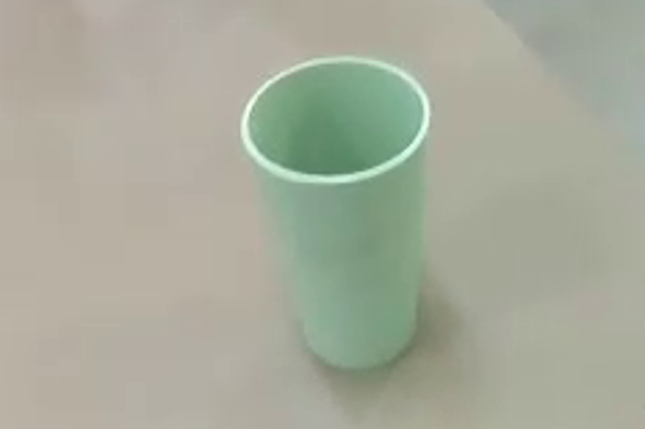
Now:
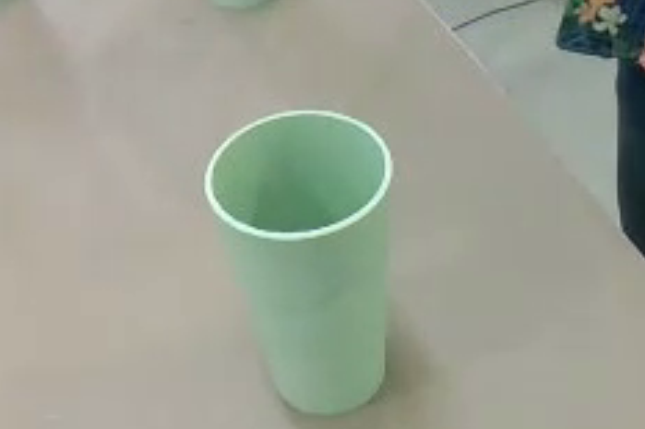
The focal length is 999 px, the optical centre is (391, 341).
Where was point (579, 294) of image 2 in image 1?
[610, 248]
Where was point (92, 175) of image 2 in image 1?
[113, 134]
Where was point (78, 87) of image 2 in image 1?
[96, 47]
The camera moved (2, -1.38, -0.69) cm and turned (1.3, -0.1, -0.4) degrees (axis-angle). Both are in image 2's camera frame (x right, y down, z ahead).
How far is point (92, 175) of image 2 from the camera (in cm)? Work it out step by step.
Same point in image 1: (113, 134)
Lens distortion: too large to triangulate
Depth by eye ≈ 70.9 cm
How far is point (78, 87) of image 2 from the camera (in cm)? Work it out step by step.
Same point in image 1: (96, 47)
Lens distortion: too large to triangulate
Depth by eye ≈ 77.7 cm
